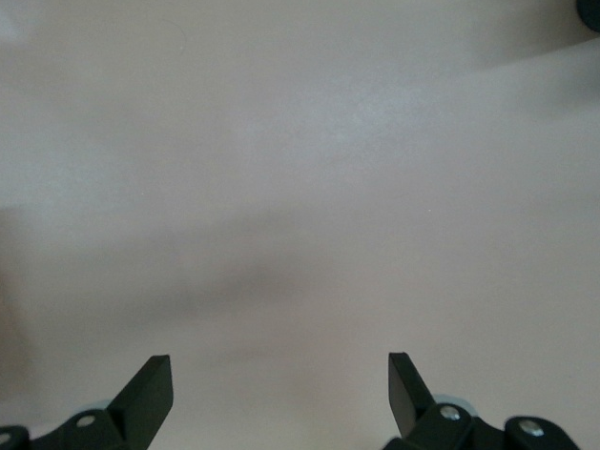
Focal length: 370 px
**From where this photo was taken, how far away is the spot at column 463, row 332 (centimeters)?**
62.0

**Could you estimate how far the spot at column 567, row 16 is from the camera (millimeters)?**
534

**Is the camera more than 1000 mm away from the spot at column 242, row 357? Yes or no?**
No.

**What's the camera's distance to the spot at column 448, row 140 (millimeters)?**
568

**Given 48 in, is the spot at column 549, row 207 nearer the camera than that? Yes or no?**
Yes.

